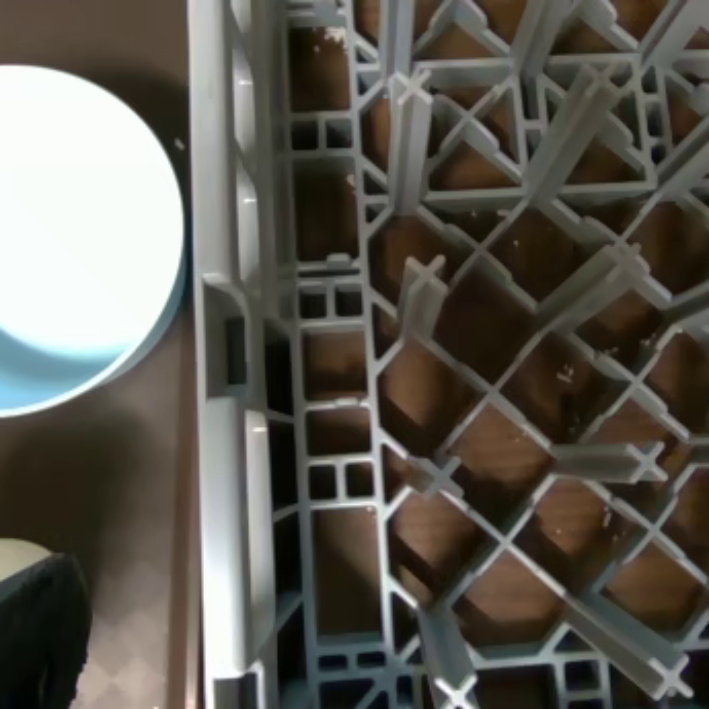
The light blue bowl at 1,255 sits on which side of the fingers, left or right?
Left.
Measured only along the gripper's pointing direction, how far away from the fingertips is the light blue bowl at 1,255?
7.3 inches.
